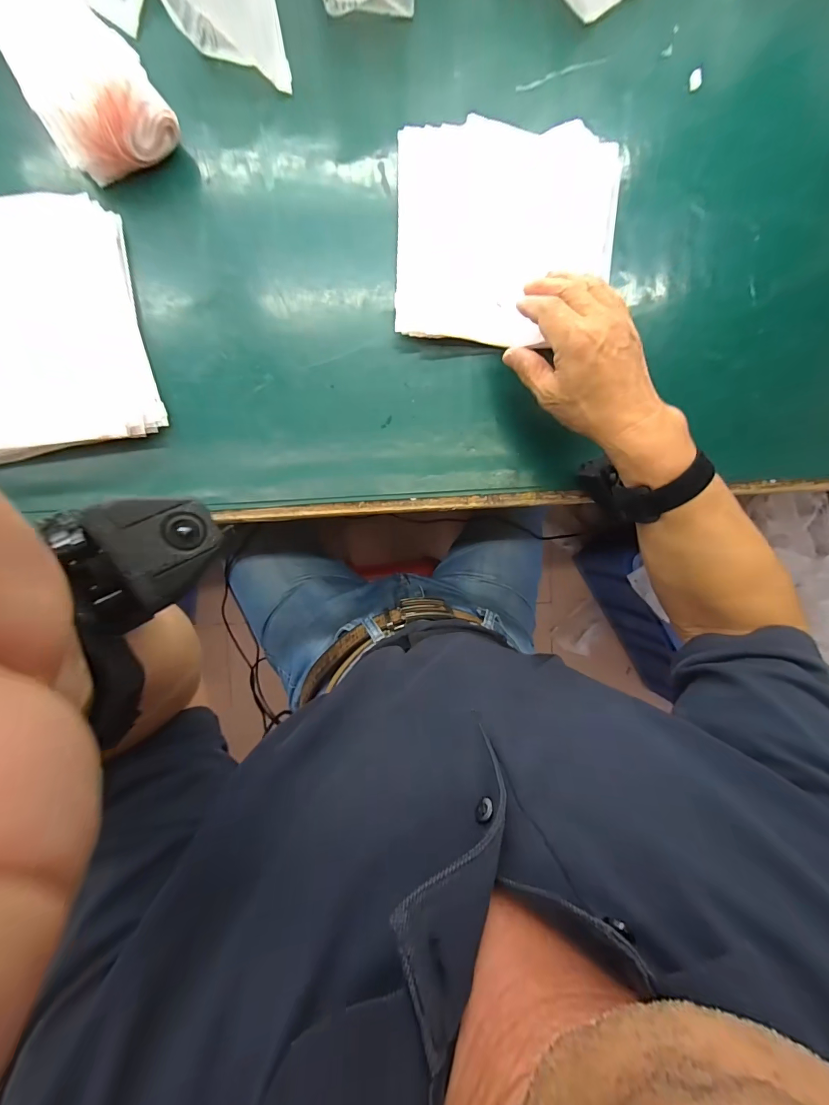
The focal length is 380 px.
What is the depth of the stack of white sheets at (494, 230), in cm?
36.1
